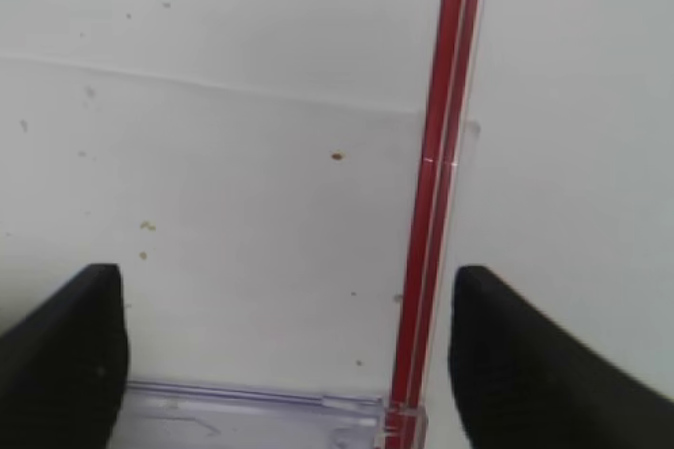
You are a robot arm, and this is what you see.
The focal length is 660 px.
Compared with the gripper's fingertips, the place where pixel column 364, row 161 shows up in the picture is higher.
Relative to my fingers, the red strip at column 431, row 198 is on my right.
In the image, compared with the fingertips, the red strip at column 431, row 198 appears higher.
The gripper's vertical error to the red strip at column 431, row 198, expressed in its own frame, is 2.3 cm down.
